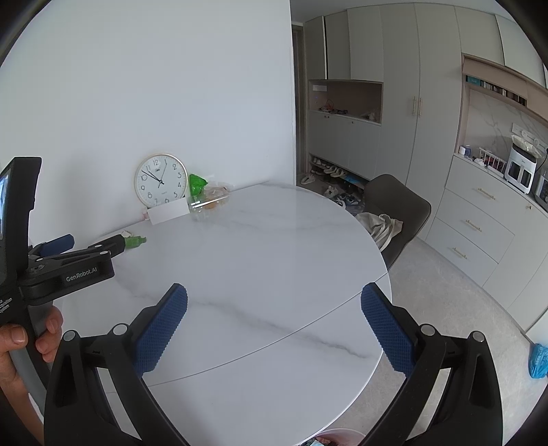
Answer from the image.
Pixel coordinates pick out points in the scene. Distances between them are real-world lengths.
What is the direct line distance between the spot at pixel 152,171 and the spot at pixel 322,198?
Approximately 800 mm.

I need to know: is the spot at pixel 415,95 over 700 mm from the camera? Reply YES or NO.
YES.

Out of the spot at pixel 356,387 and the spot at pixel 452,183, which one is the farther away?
The spot at pixel 452,183.

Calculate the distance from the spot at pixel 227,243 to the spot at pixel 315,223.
Approximately 346 mm.

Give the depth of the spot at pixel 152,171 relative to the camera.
Approximately 807 mm.

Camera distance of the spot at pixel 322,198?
Approximately 983 mm.

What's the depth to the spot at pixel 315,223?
Approximately 826 mm.

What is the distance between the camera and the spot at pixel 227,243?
Approximately 748 mm.

